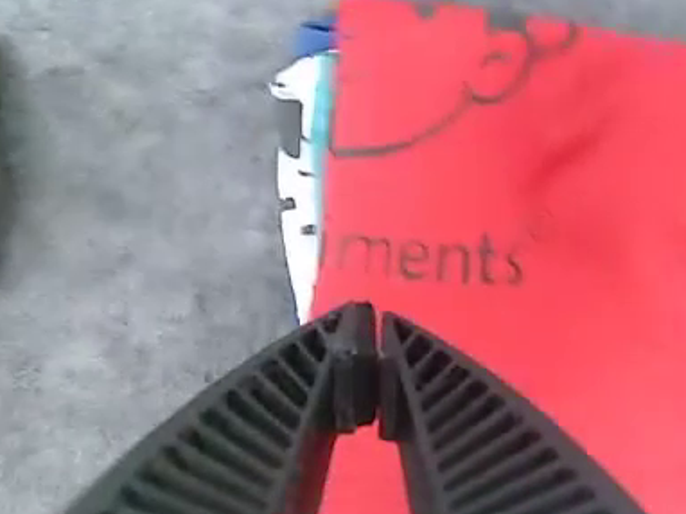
Along the camera's viewing axis, the spot at pixel (412, 218) is 251mm out.
Along the camera's viewing axis, the spot at pixel (624, 444) is 248mm out.
Along the camera's viewing axis, the spot at pixel (496, 92) is 255mm out.
Along the camera's viewing axis, the spot at pixel (550, 487) is 95mm out.
